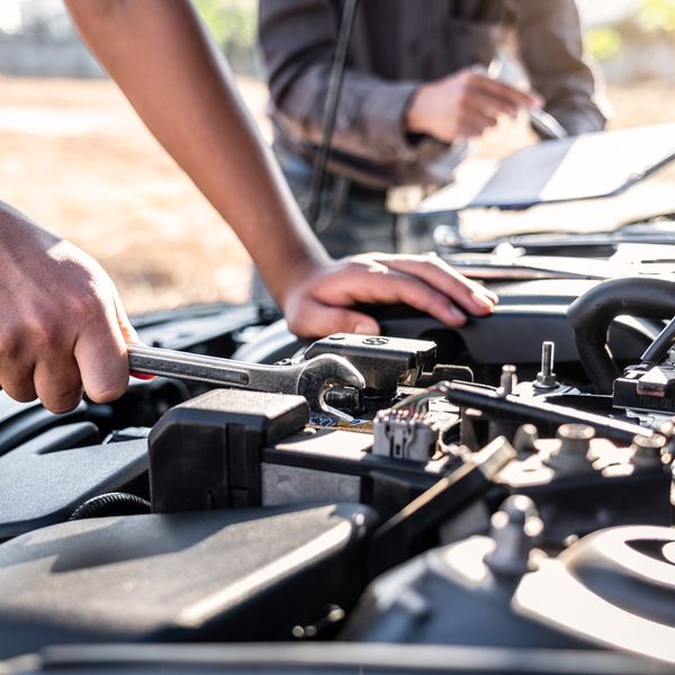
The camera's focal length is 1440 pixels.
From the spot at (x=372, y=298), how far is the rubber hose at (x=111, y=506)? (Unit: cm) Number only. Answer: 29
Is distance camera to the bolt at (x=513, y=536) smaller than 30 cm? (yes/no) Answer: No.
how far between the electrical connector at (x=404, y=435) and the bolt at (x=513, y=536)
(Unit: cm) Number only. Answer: 12
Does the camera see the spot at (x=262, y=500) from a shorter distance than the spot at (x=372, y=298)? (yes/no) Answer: Yes.
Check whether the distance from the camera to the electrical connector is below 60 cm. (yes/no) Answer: No.
